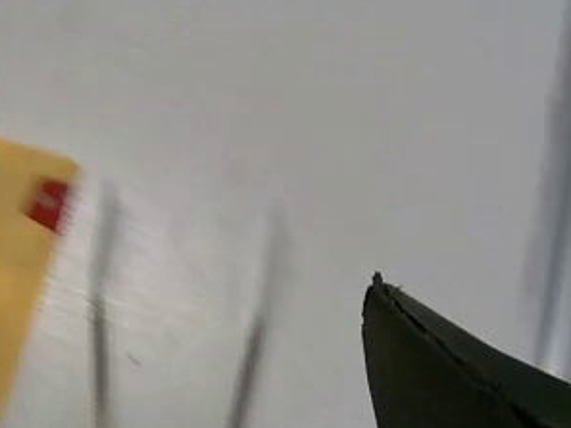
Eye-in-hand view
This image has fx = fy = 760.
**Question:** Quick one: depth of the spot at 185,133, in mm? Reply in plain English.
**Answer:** About 405 millimeters.

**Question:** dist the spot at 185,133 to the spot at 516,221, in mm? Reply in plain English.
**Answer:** That's roughly 188 millimeters.

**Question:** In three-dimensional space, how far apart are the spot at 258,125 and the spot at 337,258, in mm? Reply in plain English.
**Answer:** Around 84 millimeters.

